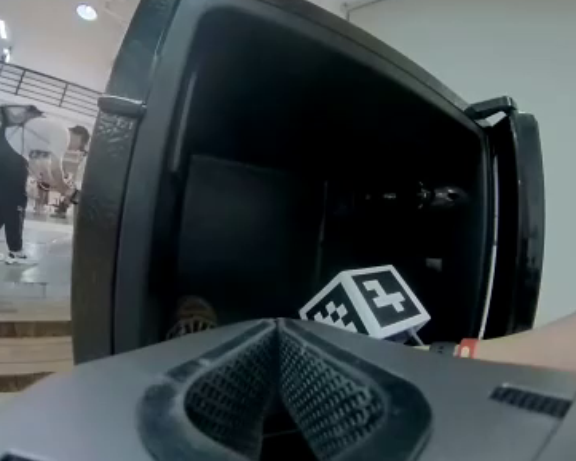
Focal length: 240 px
How far does the surface at <149, 110> lie from the point of view of this shot? Tell me briefly.
The depth is 94 mm.
Camera distance of the surface at <56, 232>? Tell me briefly.
The camera is 2853 mm from the surface at <56, 232>.
which is deeper the surface at <361, 292> or the surface at <93, 26>
Tell me briefly.
The farther one is the surface at <93, 26>.
What depth would a depth sensor at the camera report for the surface at <434, 66>? Tell me briefly.
I'd say 1152 mm.
What distance separates the surface at <208, 216> from the camera? Tell me briefly.
Maybe 416 mm.
What's the camera's distance to the surface at <422, 2>? Tell me briefly.
That's 1142 mm.
